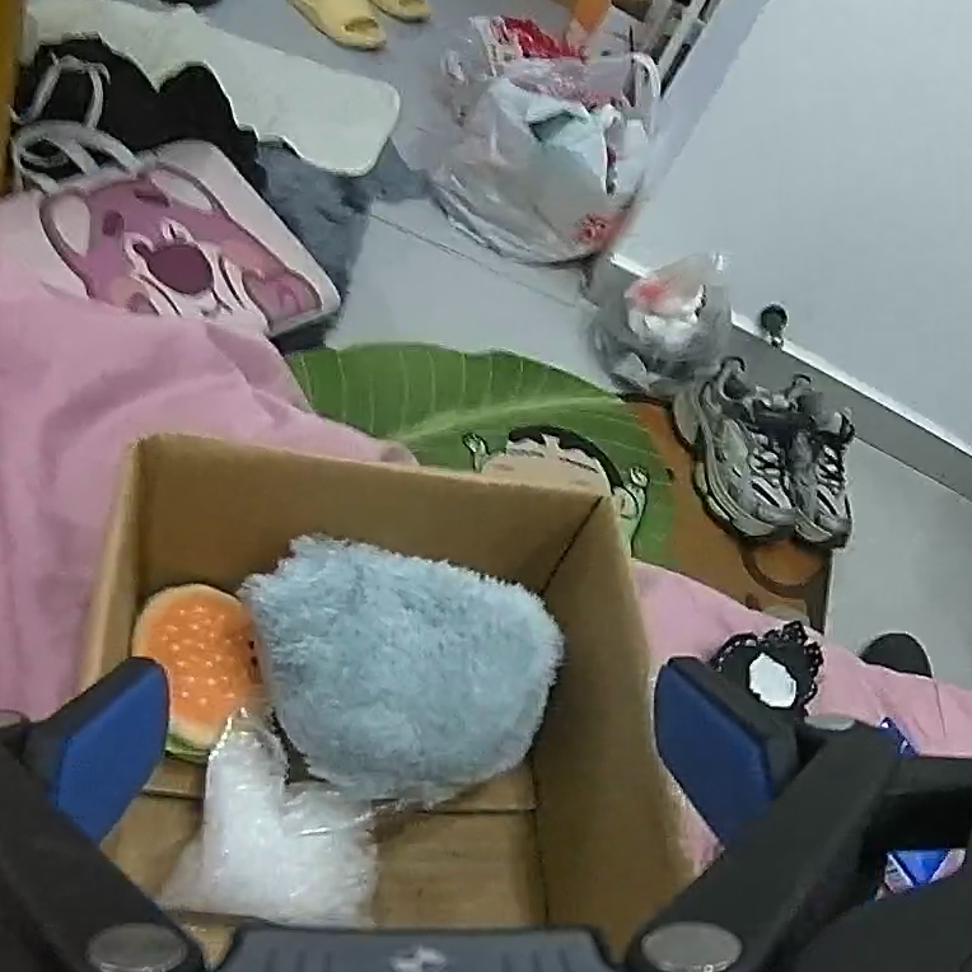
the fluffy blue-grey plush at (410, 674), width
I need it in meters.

About 0.087 m across.

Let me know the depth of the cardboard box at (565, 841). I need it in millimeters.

Close to 294 mm.

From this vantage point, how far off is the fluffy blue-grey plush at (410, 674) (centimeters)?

Estimated at 26.3 cm.

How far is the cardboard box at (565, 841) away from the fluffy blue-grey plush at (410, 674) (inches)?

Just about 3.6 in.

